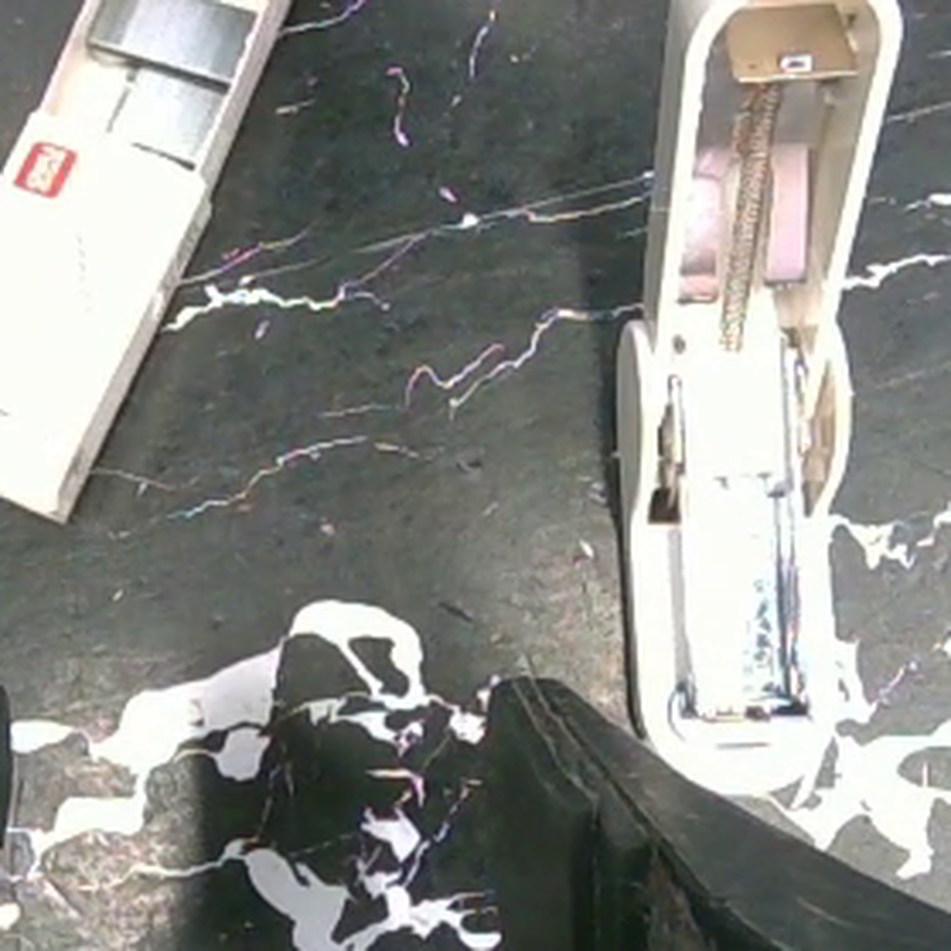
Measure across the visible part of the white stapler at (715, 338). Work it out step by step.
Actual size ≈ 2.9 cm
Endpoints: (624, 329), (847, 351)
Size in pixels = √((847 - 624)² + (351 - 329)²) = 224 px
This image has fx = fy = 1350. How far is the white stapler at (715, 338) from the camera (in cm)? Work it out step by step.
Distance from the camera = focal length × actual size / size in pixels = 1350 × 2.9 / 224 = 17.5 cm
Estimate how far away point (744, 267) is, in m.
0.170
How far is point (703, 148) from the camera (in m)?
0.152
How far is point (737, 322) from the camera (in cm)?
17.8
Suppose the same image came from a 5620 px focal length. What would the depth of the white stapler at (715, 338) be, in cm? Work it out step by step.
Distance from the camera = focal length × actual size / size in pixels = 5620 × 2.9 / 224 = 72.8 cm
